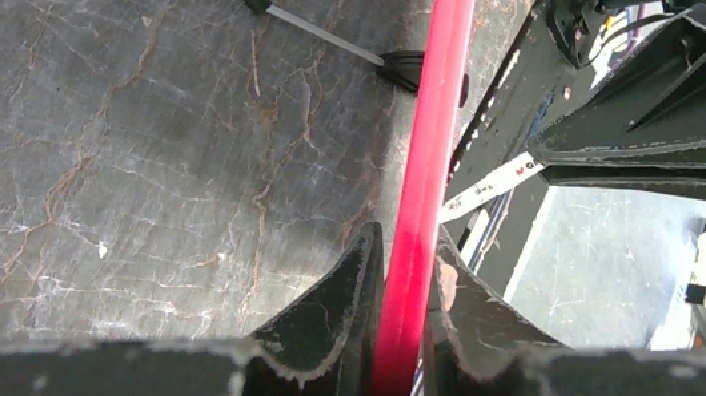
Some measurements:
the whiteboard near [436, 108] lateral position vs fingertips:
right by 0.3 inches
